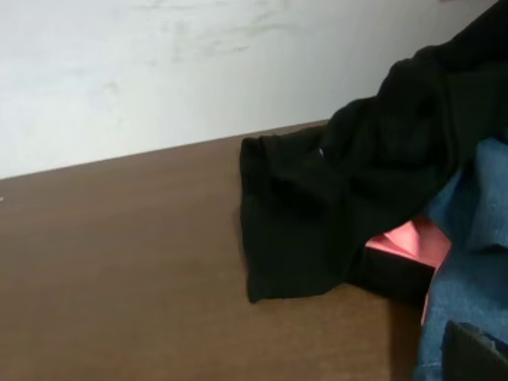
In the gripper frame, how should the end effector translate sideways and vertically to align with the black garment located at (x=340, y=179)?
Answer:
11.2 centimetres to the right, 6.9 centimetres down.
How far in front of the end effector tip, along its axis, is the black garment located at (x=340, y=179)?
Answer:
24.8 centimetres.
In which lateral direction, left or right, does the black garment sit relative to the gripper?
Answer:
Right.
